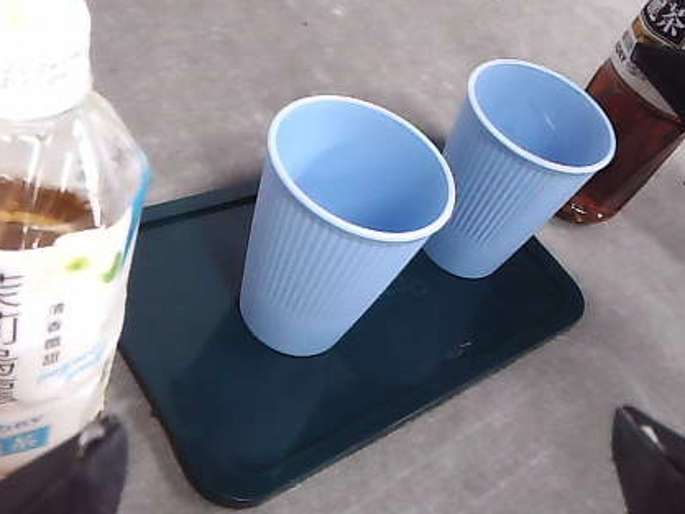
Question: If the bottle seen at (4, 178) drifted to the left in the image and the blue cup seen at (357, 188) didn't move, would the two get closer horizontally?
A. no B. yes
Answer: A

Question: Assuming they are the same real size, which would fill less of this camera's frame, the cap seen at (7, 27) or the blue cup?
A. the blue cup B. the cap
Answer: A

Question: If the arm was aimed at the blue cup but stopped at the cap seen at (7, 27), on which side of its target did it miss, left or right?
A. left B. right
Answer: A

Question: Would the blue cup need a longer hook than the bottle seen at (4, 178) to pull it in to the camera?
A. yes B. no
Answer: A

